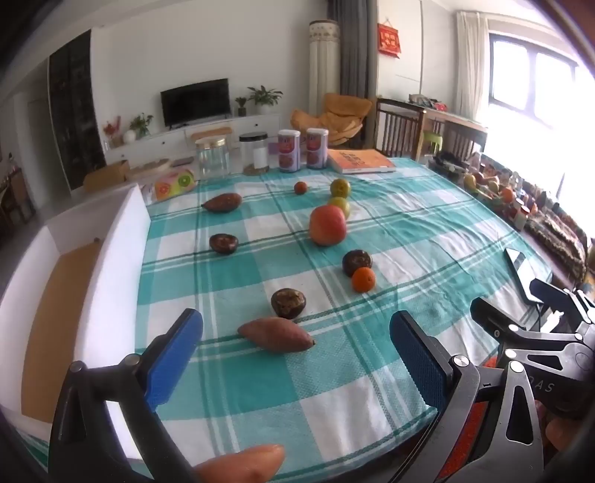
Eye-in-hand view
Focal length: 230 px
**Question:** Is the big red apple @ (328, 225) more in the foreground than the dark passion fruit @ (288, 304)? Answer in JSON.
**Answer:** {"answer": false}

**Question:** Is the orange book @ (359, 162) more in the foreground than the sweet potato @ (276, 334)? Answer in JSON.
**Answer:** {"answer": false}

**Question:** Is the teal checked tablecloth @ (372, 372) more in the foreground than the surface at (353, 133)? Answer in JSON.
**Answer:** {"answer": true}

**Question:** Is the white box @ (112, 260) more in the foreground than the surface at (230, 103)? Answer in JSON.
**Answer:** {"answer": true}

**Question:** Is the surface at (260, 379) more in the foreground than the surface at (441, 201)? Answer in JSON.
**Answer:** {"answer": true}

**Question:** Is the surface at (367, 220) more in the foreground than the surface at (196, 354)? Answer in JSON.
**Answer:** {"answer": false}

**Question:** So how far away from us is the surface at (137, 136) in this picture (centimeters)? Answer in JSON.
**Answer:** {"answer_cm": 214.9}

